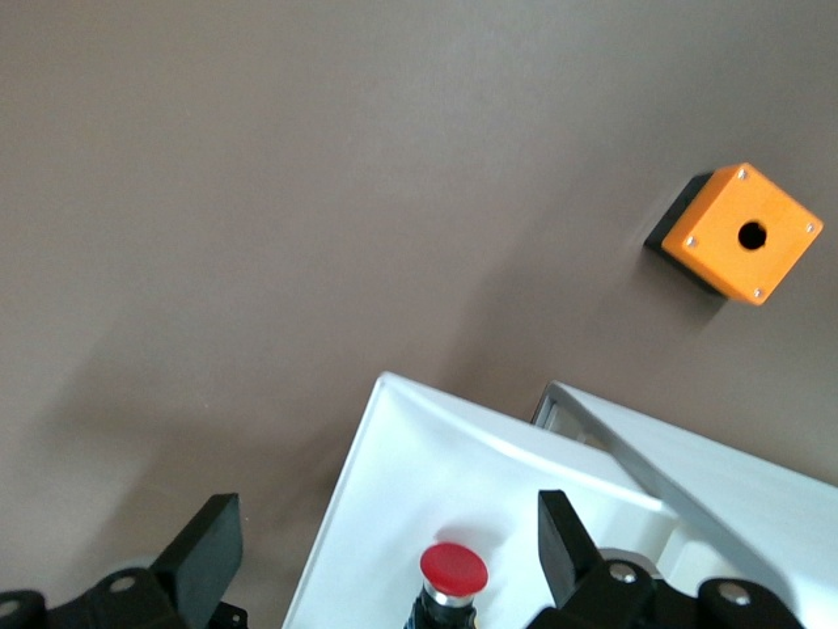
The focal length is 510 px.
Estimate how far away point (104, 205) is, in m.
0.408
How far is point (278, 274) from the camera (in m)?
0.419
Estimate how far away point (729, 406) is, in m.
0.443
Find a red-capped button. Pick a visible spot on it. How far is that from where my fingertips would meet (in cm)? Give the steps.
Where the fingertips would meet: at (388, 501), depth ≈ 16.4 cm
Red-capped button: at (455, 570), depth ≈ 27.5 cm
Forward = object depth - fingertip depth = 27.5 - 16.4 = 11.1 cm
Right of the fingertips ≈ 2.9 cm
Down from the fingertips ≈ 7.9 cm
Straight-line distance = √(forward² + right² + down²) = √(11.1² + 2.9² + 7.9²) = 13.9 cm
